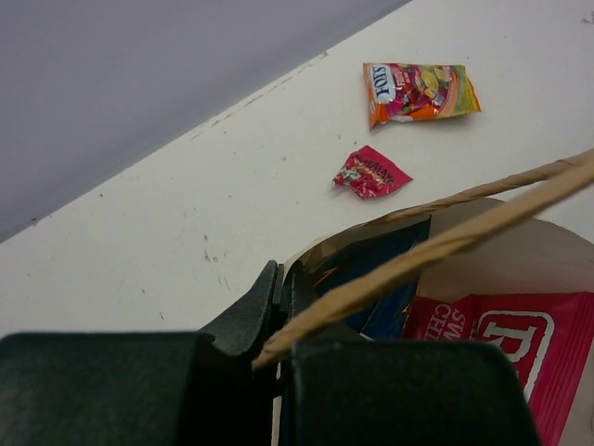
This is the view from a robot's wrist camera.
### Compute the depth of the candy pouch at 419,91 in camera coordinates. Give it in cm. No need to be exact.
52 centimetres

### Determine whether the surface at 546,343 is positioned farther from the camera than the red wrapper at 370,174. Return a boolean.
False

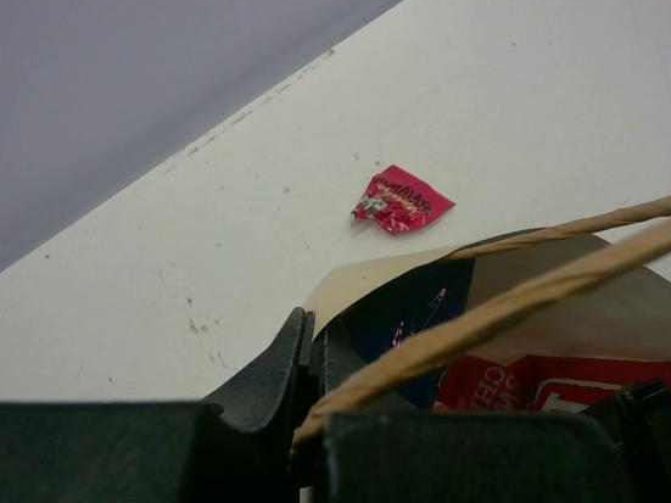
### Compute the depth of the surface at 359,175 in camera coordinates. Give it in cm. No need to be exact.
54 centimetres

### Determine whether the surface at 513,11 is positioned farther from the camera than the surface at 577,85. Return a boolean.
True

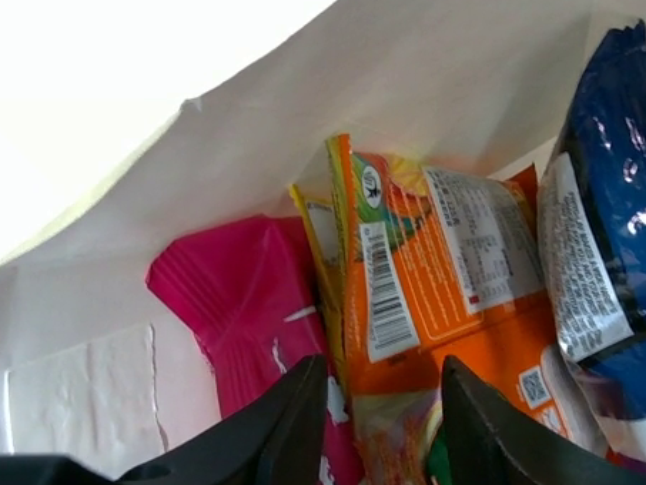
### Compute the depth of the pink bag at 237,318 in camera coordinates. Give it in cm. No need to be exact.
17 centimetres

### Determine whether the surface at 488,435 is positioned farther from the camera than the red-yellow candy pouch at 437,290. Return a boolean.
False

